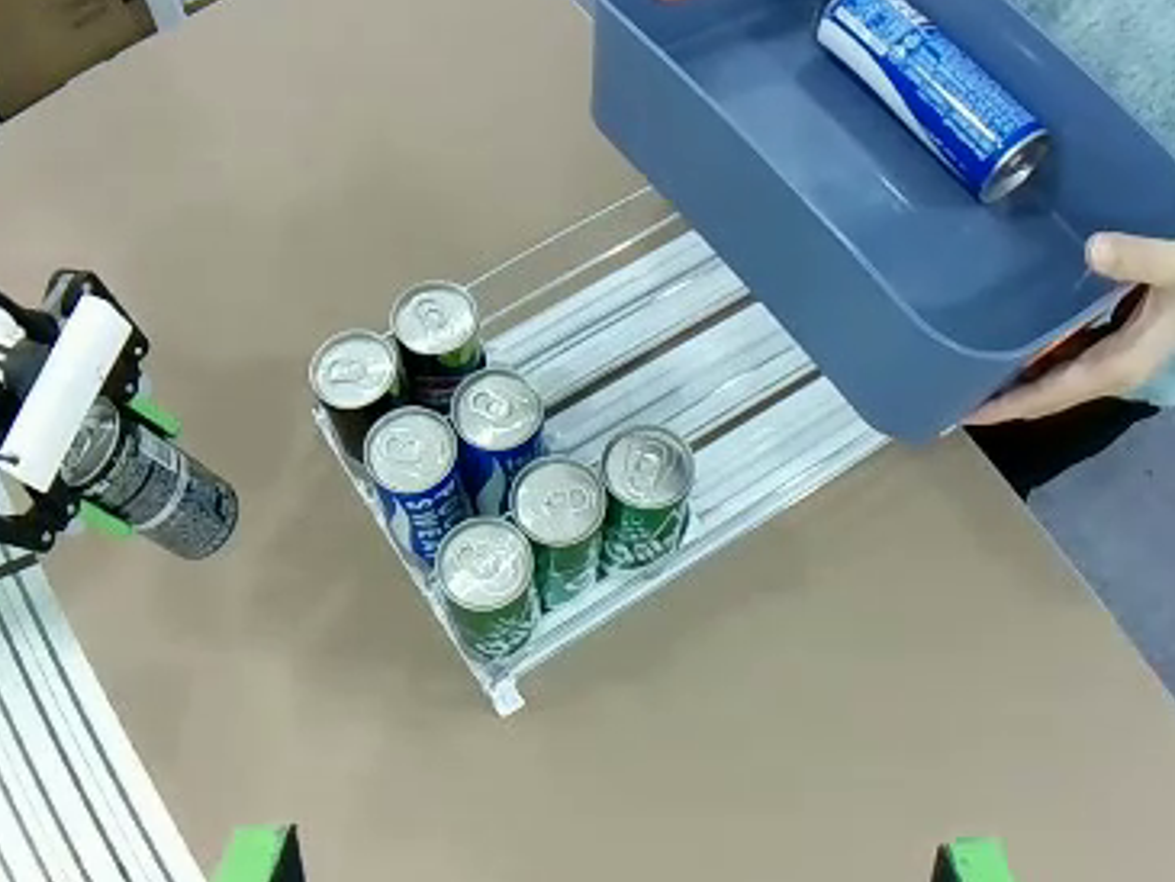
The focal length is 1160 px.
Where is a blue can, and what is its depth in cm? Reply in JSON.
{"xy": [413, 452], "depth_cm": 62.8}
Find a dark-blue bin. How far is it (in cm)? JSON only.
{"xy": [970, 297], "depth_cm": 59.2}
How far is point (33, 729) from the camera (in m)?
0.846
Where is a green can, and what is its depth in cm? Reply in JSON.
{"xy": [484, 558], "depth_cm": 60.8}
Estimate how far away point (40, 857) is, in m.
0.811
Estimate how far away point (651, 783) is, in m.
0.706
